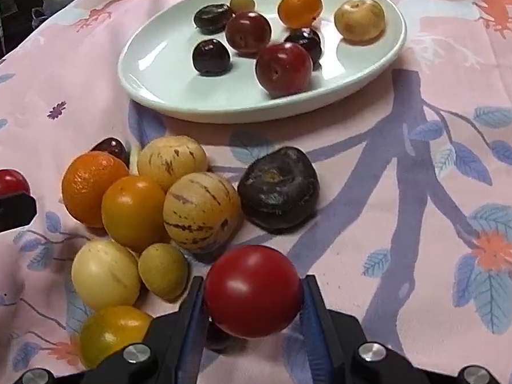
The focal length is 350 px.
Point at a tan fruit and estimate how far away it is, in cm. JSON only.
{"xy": [201, 212], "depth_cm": 16.4}
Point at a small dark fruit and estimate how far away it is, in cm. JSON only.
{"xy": [211, 57], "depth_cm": 27.2}
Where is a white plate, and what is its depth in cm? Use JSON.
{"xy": [157, 72], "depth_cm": 30.2}
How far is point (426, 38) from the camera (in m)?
0.28
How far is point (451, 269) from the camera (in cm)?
15.6
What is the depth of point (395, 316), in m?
0.15
